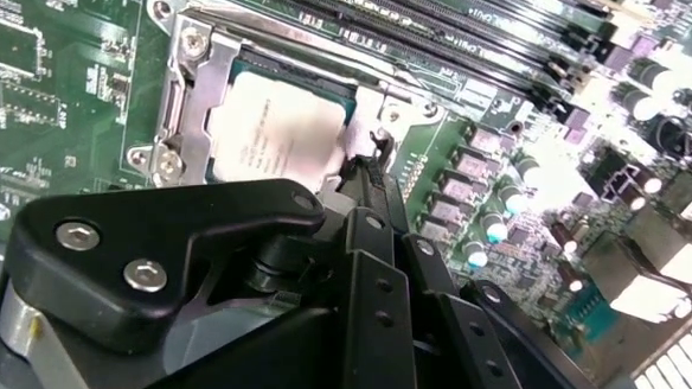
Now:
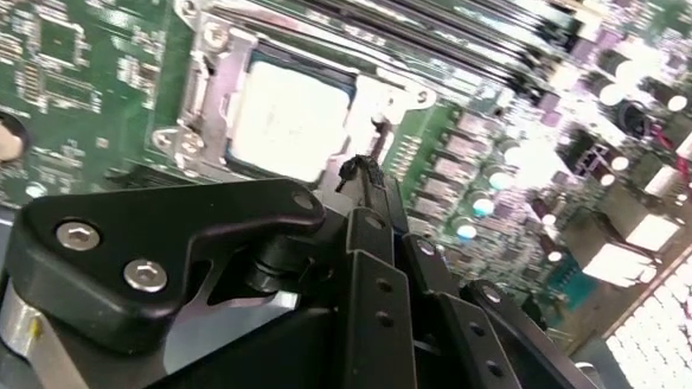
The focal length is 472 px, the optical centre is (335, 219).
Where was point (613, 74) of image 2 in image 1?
[648, 85]
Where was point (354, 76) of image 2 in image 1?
[353, 88]
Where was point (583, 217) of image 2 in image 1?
[607, 242]
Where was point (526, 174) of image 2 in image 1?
[545, 196]
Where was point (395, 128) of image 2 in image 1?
[398, 145]
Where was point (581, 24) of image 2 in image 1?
[615, 28]
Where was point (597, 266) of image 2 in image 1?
[628, 301]
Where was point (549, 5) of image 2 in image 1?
[577, 6]
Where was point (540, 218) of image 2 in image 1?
[561, 244]
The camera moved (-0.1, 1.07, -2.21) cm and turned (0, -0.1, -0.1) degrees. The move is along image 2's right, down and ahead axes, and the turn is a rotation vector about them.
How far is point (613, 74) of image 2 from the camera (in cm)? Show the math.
Same point in image 1: (648, 85)
Lens distortion: small
Without the rotation = (648, 85) rotated by (0, 0.1, 0.1) degrees = (649, 85)
Parallax in x = 649 - 613 = 36 px
Pixels from centre = 649 - 335 = 314 px
Depth = (focal length × move right - pixels from centre × move ahead) / parallax = (472 × (-0.1) - 314 × (-2.21)) / 36 = (-47.2 - (-693.94)) / 36 = 646.74 / 36 = 18.0 cm
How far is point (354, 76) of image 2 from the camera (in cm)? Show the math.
Same point in image 1: (353, 88)
Lens distortion: small
Without the rotation = (353, 88) rotated by (0, 0.1, 0.1) degrees = (354, 88)
Parallax in y = 88 - 76 = 12 px
Pixels from centre = 88 - 219 = -131 px
Depth = (focal length × move down - pixels from centre × move ahead) / parallax = (472 × 1.07 - (-131) × (-2.21)) / 12 = (505.04 - 289.51) / 12 = 215.53 / 12 = 18.0 cm
